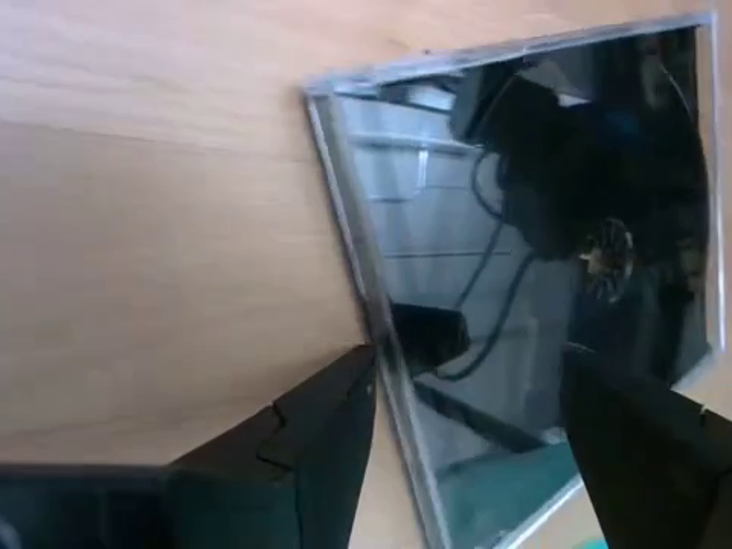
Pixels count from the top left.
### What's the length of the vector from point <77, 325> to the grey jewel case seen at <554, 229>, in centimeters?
11.5 cm

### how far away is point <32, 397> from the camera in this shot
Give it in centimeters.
8.2 cm

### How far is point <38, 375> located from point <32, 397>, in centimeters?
0.4 cm

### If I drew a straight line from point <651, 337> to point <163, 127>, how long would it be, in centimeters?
17.1 cm

